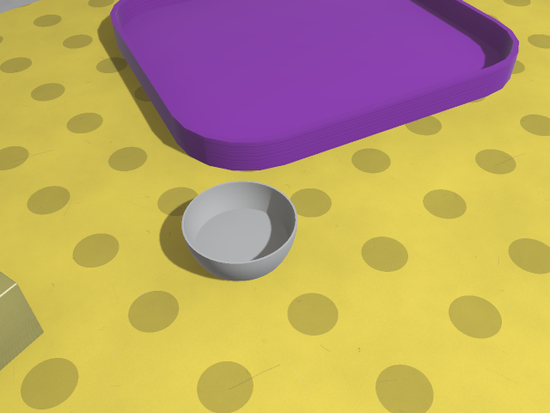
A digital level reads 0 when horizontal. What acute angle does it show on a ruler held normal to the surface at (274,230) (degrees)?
90

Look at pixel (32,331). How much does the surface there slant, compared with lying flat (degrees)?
90

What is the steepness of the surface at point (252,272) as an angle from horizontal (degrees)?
76

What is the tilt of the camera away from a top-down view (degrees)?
46

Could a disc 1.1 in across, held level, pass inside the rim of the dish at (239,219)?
yes

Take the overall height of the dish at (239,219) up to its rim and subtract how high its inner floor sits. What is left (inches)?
0.7

